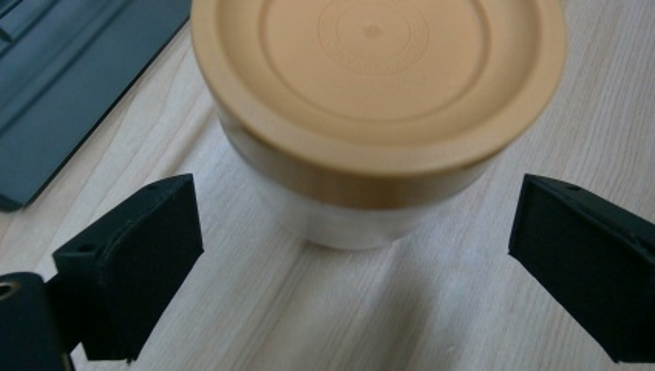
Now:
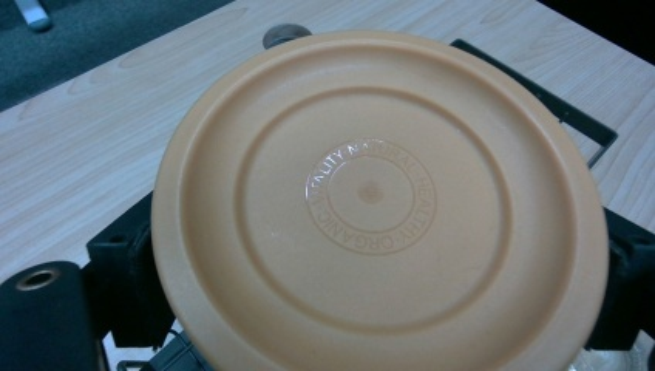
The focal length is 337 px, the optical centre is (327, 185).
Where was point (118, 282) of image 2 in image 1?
on the gripper
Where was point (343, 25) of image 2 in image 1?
out of view
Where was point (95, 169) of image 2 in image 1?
out of view
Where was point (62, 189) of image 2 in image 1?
out of view
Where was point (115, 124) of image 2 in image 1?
out of view
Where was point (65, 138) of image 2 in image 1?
out of view
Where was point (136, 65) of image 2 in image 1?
out of view
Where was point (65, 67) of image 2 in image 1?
out of view
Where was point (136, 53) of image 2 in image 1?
out of view
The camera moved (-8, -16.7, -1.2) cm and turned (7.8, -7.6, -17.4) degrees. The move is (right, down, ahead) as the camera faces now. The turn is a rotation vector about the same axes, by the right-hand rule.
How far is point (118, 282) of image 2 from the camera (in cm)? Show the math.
In image 1: it moves with the camera, so can't triangulate
Depth: about 6.5 cm
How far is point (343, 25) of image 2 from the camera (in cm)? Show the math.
In image 1: out of view, so can't triangulate
Depth: about 34.2 cm
